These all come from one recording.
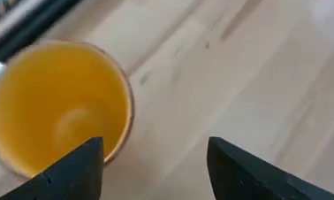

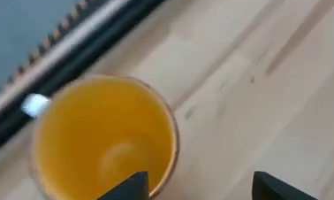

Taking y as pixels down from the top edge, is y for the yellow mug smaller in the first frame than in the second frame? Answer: yes
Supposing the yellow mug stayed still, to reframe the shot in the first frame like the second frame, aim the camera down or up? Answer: up
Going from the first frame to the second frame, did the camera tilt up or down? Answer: up
